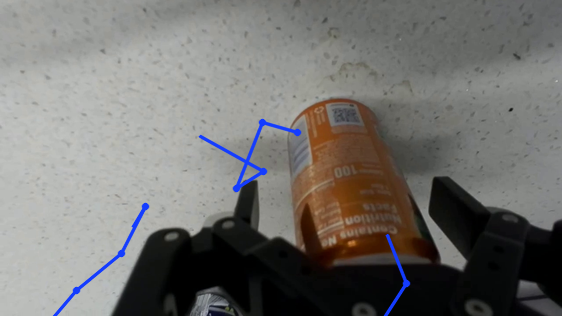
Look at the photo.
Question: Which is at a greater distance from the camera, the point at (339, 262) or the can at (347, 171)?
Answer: the can at (347, 171)

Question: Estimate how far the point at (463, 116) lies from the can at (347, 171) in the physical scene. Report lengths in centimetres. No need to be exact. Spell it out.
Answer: ten centimetres

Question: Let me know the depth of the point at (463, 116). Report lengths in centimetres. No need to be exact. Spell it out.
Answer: nineteen centimetres

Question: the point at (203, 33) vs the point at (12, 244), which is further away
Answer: the point at (12, 244)

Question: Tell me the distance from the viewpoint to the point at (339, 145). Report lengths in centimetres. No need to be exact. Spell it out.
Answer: fifteen centimetres

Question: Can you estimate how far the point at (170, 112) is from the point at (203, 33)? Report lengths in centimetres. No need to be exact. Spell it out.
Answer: five centimetres

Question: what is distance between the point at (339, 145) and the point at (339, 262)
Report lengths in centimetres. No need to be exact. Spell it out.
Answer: six centimetres

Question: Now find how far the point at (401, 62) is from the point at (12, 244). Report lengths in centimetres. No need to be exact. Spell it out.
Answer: thirty-one centimetres

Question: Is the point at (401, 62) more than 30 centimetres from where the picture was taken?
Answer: nope

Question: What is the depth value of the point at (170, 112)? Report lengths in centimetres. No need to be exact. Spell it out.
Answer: eighteen centimetres

